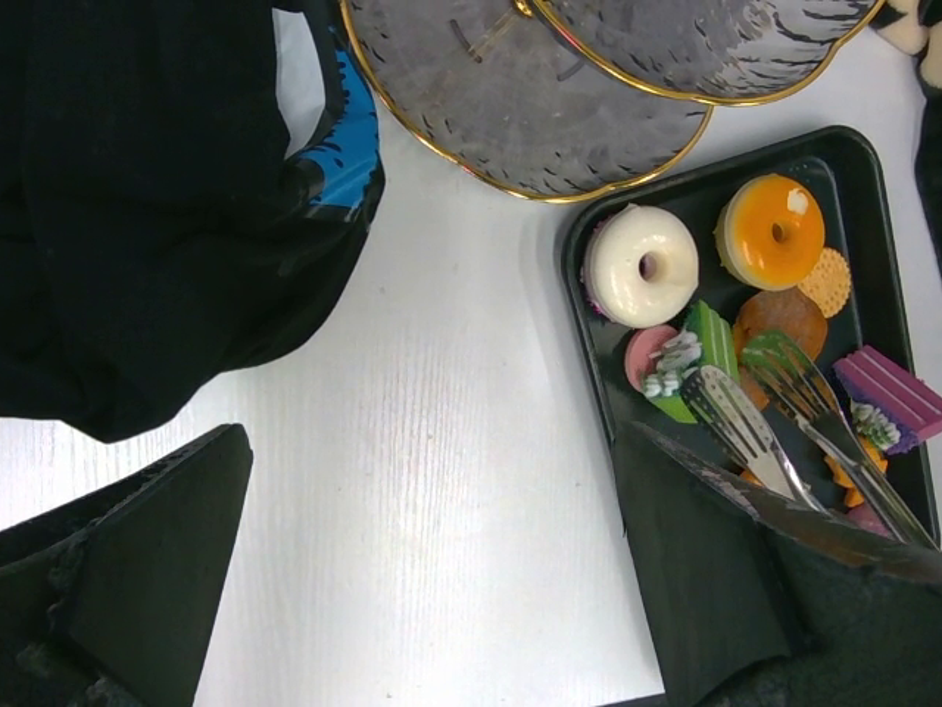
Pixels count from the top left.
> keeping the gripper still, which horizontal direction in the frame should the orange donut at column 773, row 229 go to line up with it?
left
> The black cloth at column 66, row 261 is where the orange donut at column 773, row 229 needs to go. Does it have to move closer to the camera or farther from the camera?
closer
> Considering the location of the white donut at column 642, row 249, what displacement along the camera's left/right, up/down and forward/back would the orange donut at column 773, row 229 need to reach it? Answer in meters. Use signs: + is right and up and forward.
(-0.09, -0.02, -0.03)
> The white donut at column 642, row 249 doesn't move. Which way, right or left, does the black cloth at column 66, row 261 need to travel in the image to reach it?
right
